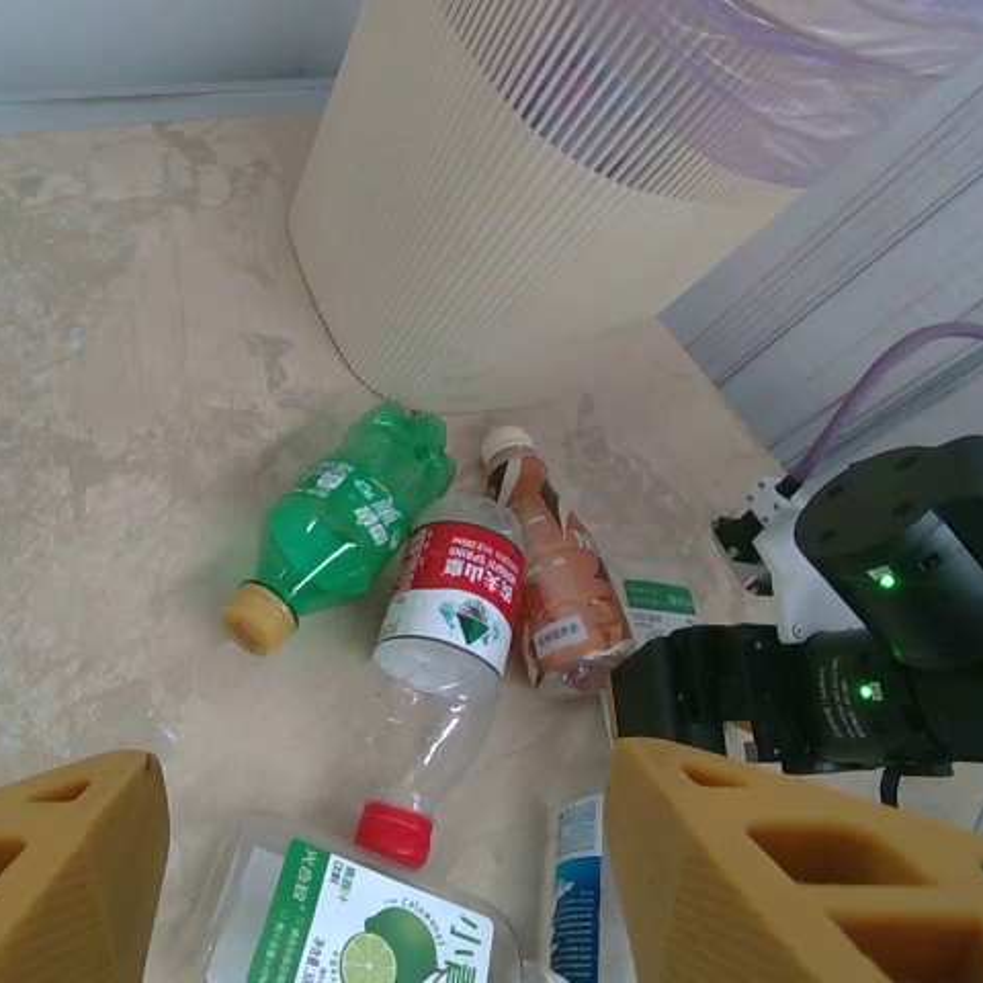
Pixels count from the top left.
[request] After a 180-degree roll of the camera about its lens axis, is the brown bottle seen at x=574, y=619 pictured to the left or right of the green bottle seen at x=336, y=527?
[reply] Left.
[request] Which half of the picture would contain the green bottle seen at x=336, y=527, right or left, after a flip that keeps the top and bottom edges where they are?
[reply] Right.
